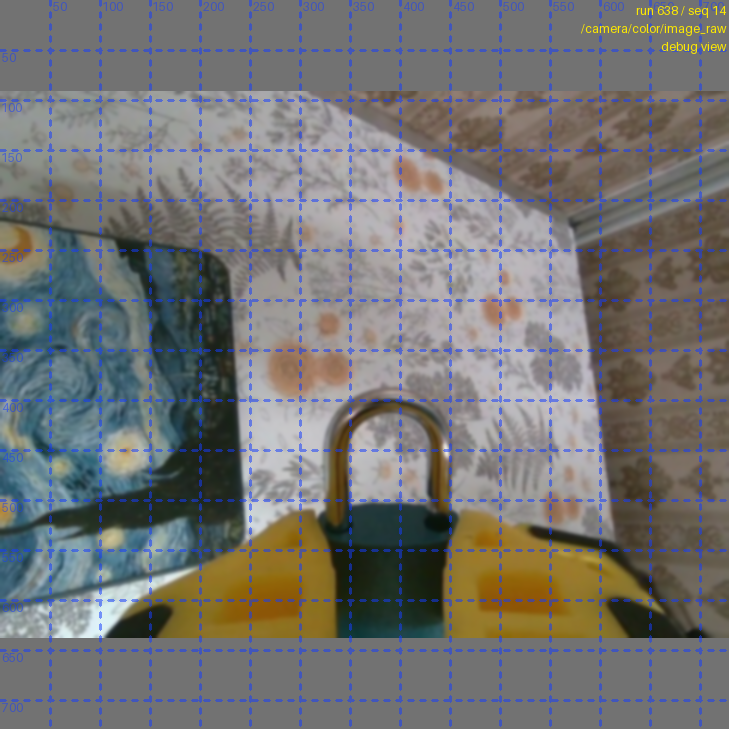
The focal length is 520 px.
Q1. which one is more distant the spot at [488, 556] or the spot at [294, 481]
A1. The spot at [294, 481].

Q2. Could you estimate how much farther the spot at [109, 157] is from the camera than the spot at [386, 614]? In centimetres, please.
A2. Approximately 27.1 centimetres.

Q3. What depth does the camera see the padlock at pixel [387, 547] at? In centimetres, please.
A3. Approximately 8.5 centimetres.

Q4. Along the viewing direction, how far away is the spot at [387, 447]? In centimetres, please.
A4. Approximately 46.9 centimetres.

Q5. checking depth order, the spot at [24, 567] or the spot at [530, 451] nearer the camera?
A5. The spot at [24, 567].

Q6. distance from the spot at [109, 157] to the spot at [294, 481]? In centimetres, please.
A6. Approximately 26.6 centimetres.

